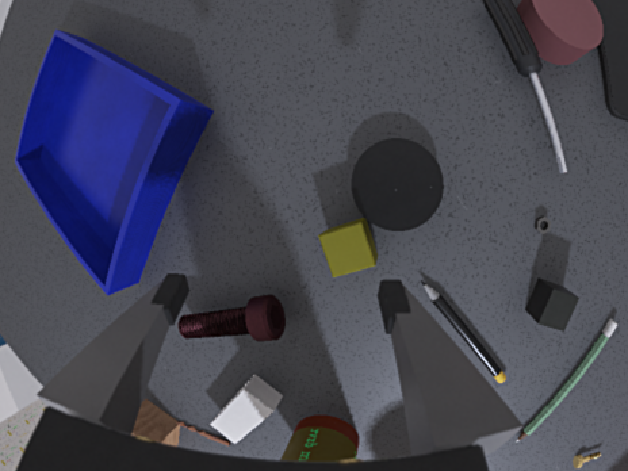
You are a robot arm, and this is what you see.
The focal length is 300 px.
Please tell me the depth of the screwdriver at (523, 57) as seen from the camera. [millimeters] Use a full sentence.

The screwdriver at (523, 57) lies at roughly 126 millimeters from the camera.

How long would a straight line from point (328, 345) to the bolt at (237, 320) be? [millimeters] Use a full sentence.

The Euclidean distance from point (328, 345) to the bolt at (237, 320) measures 66 millimeters.

How far away from the viewer does the nut at (546, 225) sit? [millimeters] Use a full sentence.

The distance from the camera to the nut at (546, 225) is 152 millimeters.

does the camera sit more than 330 millimeters from point (328, 345)

no

Distance, the box at (247, 409) to the cube at (348, 248)? [millimeters] Use a full sentence.

The box at (247, 409) and the cube at (348, 248) sit about 155 millimeters from each other.

Between the cap at (397, 184) and the bolt at (237, 320), which is nearer the lens? Use a full sentence.

In the comparison between the bolt at (237, 320) and the cap at (397, 184), the closer to the camera is the cap.

Work out how far point (379, 456) is from the camera's viewpoint. [millimeters] Use a full sentence.

Measured from the camera, point (379, 456) is 212 millimeters away.

